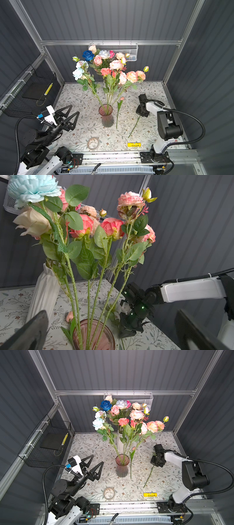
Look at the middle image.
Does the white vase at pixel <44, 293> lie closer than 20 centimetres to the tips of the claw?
nope
